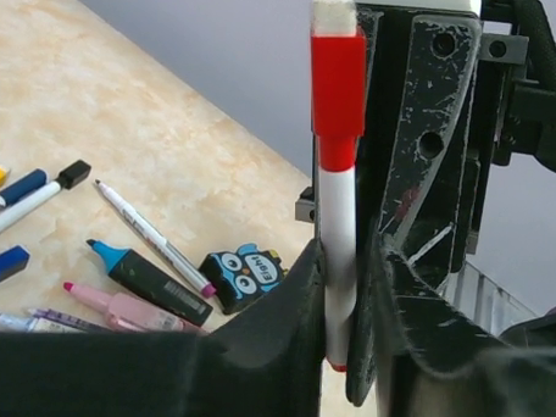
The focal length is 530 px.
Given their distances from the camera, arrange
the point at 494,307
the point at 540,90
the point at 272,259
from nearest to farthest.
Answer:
the point at 540,90 → the point at 272,259 → the point at 494,307

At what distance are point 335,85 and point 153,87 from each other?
52.2 centimetres

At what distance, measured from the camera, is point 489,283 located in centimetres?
65.7

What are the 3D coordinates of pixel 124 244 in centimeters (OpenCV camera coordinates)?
(-11.4, 2.6, 42.0)

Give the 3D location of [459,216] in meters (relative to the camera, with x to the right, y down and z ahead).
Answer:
(0.069, 0.003, 0.194)

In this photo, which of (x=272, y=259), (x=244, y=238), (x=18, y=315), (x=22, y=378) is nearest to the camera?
(x=22, y=378)

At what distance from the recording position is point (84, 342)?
3.7 cm

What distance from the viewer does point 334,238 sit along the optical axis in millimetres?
135

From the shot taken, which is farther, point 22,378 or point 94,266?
point 94,266

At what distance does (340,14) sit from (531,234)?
59.4cm

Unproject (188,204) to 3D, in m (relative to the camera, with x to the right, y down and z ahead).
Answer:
(-0.078, -0.005, 0.491)

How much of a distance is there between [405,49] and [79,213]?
321 mm

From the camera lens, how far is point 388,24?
0.168 m

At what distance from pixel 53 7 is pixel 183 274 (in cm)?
38.5

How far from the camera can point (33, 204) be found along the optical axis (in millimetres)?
398

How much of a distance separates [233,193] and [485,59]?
1.237 ft

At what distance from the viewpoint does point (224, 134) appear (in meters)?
0.605

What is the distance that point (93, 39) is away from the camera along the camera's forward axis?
0.615 meters

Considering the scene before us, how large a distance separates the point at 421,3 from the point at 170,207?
13.50 inches

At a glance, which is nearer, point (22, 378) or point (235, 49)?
point (22, 378)

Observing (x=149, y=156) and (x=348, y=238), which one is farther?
(x=149, y=156)

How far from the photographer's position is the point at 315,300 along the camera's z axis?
0.097 m

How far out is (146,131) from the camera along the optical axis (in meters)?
0.538
